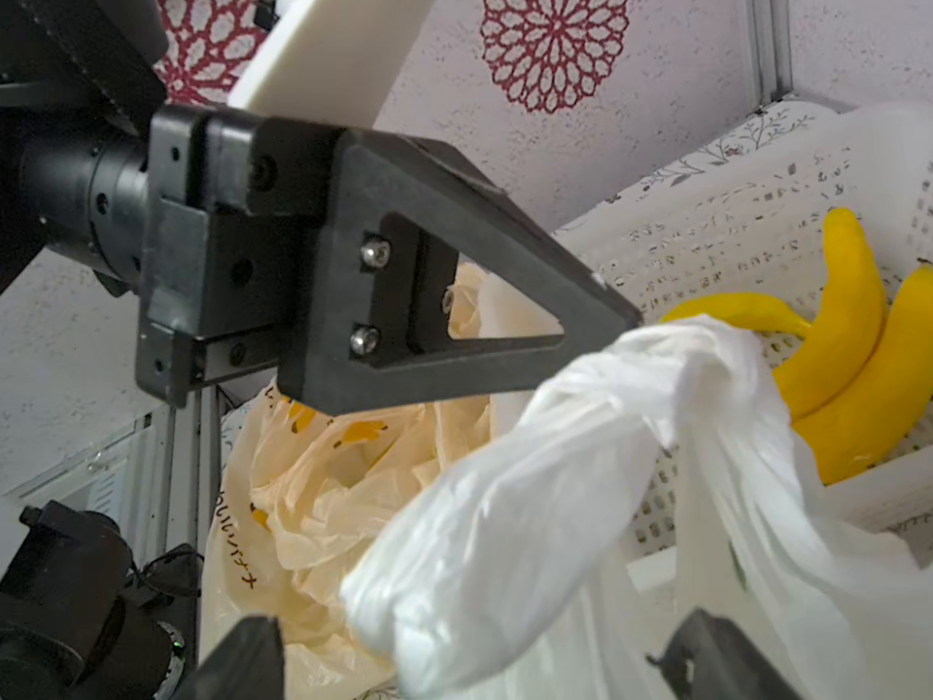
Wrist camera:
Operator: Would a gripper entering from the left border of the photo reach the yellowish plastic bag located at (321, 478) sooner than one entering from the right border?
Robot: yes
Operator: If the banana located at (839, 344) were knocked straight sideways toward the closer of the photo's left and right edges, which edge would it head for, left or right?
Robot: right
